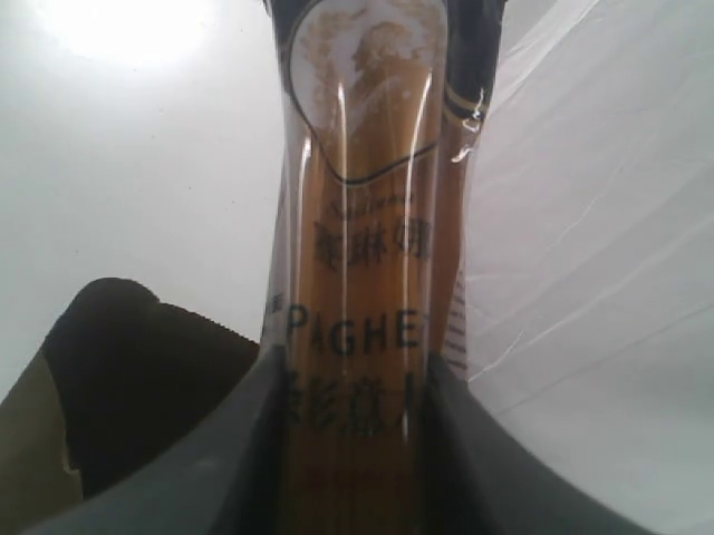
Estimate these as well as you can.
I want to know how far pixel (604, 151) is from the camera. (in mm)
581mm
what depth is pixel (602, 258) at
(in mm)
555mm
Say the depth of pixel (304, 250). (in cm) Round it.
10cm
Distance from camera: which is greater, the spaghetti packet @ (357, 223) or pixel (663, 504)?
Pixel (663, 504)
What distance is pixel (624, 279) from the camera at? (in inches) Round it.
21in
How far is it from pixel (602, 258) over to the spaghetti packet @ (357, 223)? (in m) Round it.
0.52m
